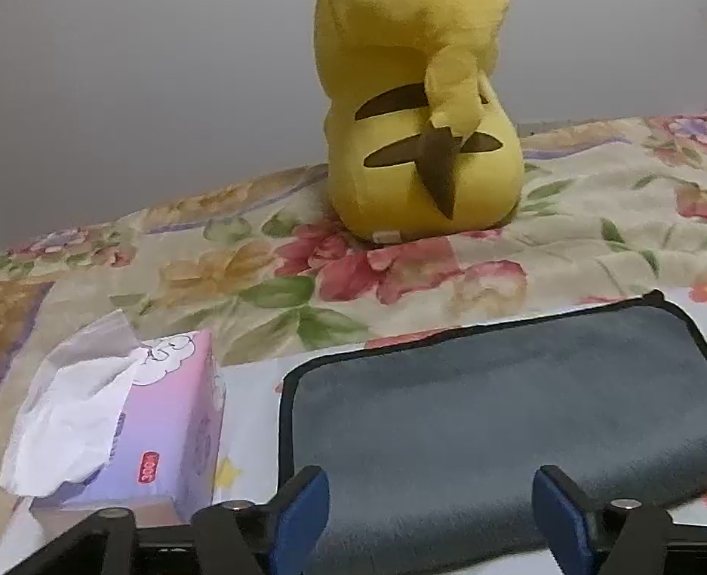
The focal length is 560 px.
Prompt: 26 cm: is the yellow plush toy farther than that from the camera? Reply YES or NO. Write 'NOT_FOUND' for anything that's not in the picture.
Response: YES

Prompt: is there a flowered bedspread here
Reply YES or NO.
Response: YES

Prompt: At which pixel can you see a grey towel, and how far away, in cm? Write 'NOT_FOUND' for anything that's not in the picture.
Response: <505, 422>, 31 cm

